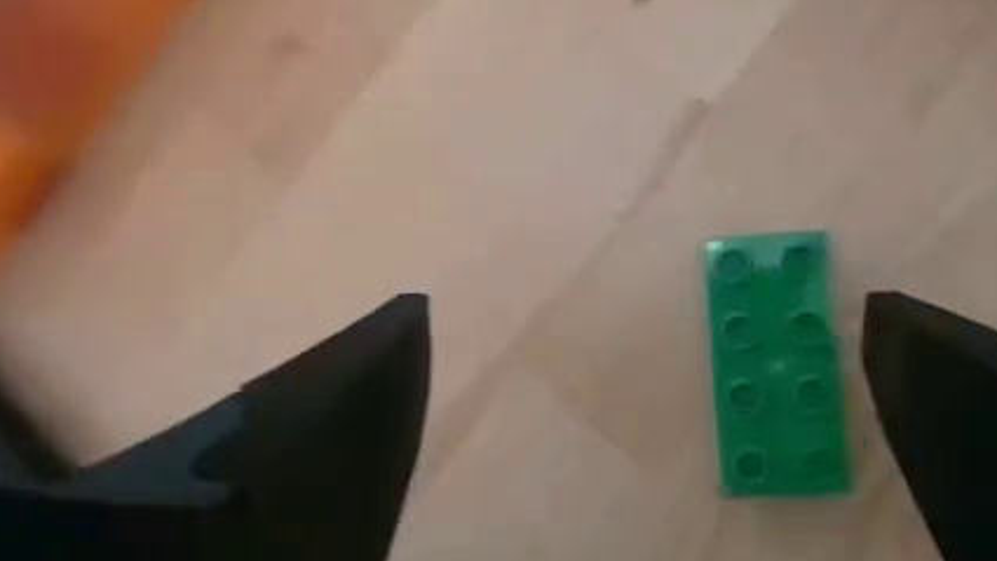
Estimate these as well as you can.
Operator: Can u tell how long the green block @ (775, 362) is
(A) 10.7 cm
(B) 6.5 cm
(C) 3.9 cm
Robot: (B) 6.5 cm
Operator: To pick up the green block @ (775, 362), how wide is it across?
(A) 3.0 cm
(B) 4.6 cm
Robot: (A) 3.0 cm
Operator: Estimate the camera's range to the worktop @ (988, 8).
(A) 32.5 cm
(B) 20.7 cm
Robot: (B) 20.7 cm
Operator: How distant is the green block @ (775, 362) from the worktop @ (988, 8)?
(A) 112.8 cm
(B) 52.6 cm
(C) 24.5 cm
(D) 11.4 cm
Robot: (D) 11.4 cm
